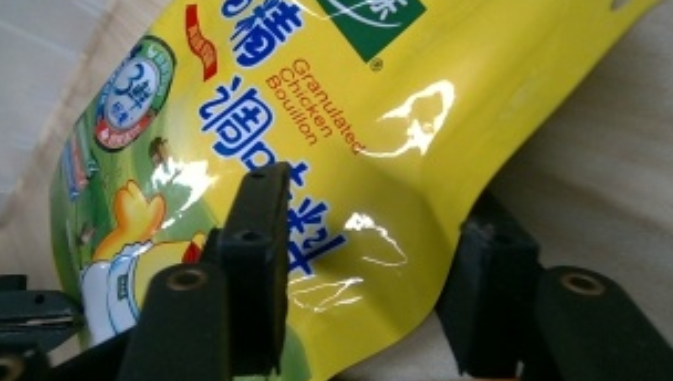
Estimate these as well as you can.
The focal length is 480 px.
3D dist pixel 572,103 to pixel 461,377 - 2.4 inches
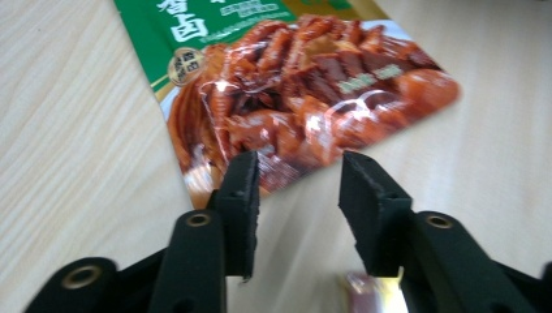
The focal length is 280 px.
3D dist pixel 224,80 to pixel 317,98 - 2.1 inches
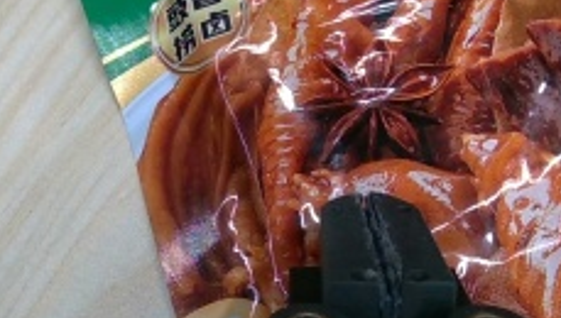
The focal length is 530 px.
3D dist pixel 373,245 to pixel 258,248 - 1.3 inches
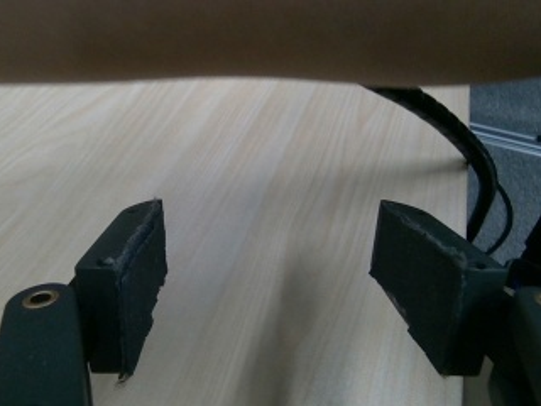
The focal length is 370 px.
3D dist pixel 310,364 to pixel 213,264 - 2.5 inches
